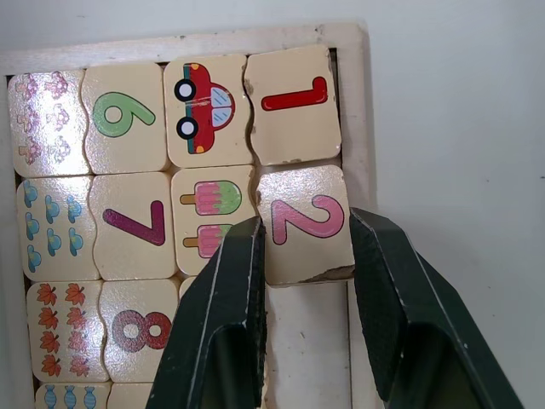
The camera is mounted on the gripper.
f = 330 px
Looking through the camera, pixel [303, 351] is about 4 in away.
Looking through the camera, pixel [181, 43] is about 4 in away.
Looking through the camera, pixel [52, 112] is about 4 in away.
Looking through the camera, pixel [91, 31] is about 4 in away.
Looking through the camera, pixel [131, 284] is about 4 in away.
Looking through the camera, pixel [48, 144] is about 4 in away.
